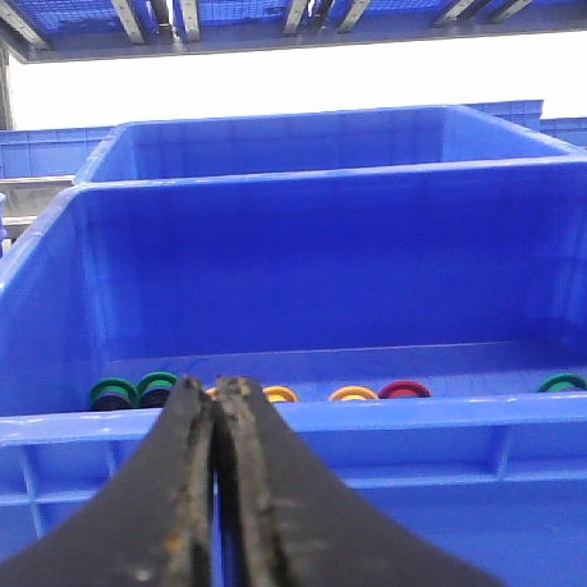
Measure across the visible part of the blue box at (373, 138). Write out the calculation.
Physical span ≈ 42.9 cm
Opposite edges: (92, 154), (527, 130)
Apparent span = √((527 - 92)² + (154 - 130)²) = 436 px
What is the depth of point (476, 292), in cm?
53.0
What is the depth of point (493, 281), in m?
0.526
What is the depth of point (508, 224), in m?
0.506
